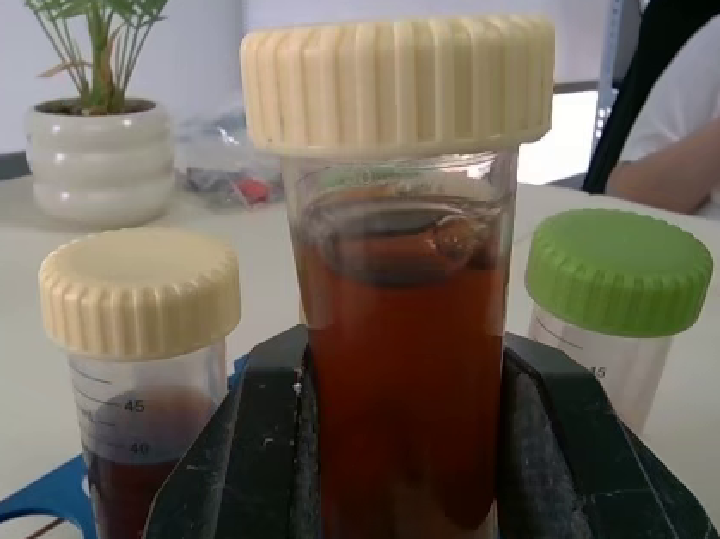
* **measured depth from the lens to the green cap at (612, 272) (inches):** 5
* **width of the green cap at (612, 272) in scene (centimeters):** 3
